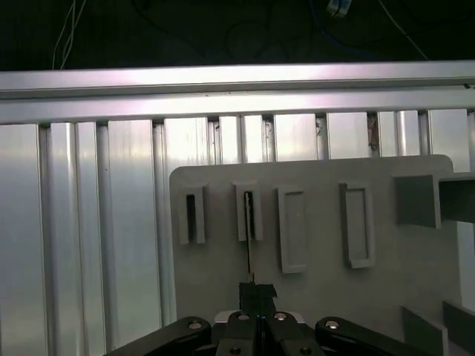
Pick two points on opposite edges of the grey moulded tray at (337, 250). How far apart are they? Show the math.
True size ≈ 20.9 cm
Opposite edges: (172, 225), (457, 256)
Size in the image = √((457 − 172)² + (256 − 225)²) = 287 px
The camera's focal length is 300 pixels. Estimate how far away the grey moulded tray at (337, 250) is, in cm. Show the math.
Depth = focal length × true size ÷ size in the image = 300 × 20.9 ÷ 287 = 21.8 cm
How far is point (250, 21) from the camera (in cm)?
106.2
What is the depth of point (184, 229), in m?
0.181
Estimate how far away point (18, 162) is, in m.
0.205
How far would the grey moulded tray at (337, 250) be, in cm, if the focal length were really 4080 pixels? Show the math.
Depth = focal length × true size ÷ size in the image = 4080 × 20.9 ÷ 287 = 297.1 cm
